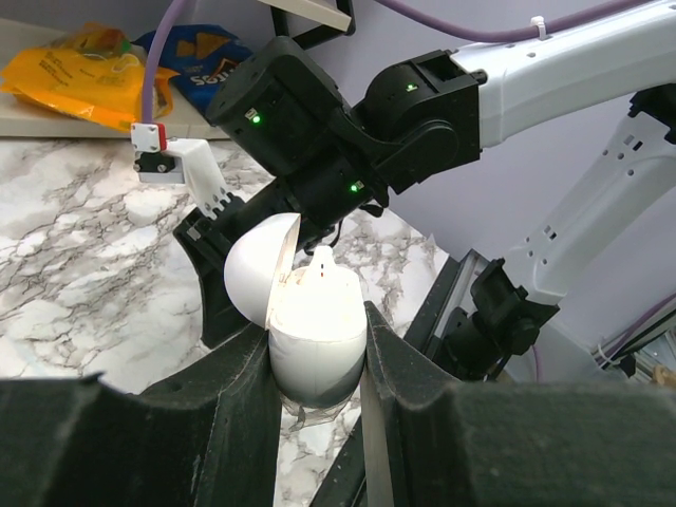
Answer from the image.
the charging case or the point at x=47, y=340 in front ... The charging case
